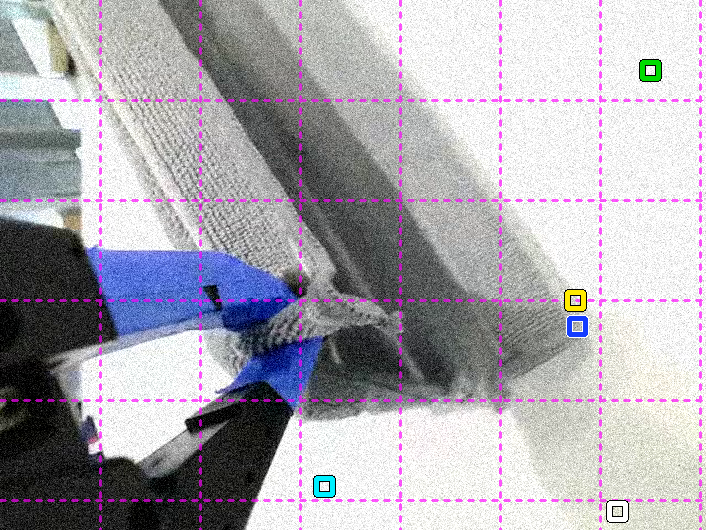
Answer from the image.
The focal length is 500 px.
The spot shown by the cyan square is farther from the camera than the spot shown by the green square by 13.6 cm.
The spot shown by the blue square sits 15.2 cm from the camera.
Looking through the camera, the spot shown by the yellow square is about 15.3 cm away.
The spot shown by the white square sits 15.4 cm from the camera.
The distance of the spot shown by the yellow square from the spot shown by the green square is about 6.6 cm.
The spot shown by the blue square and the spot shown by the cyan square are 17.1 cm apart.
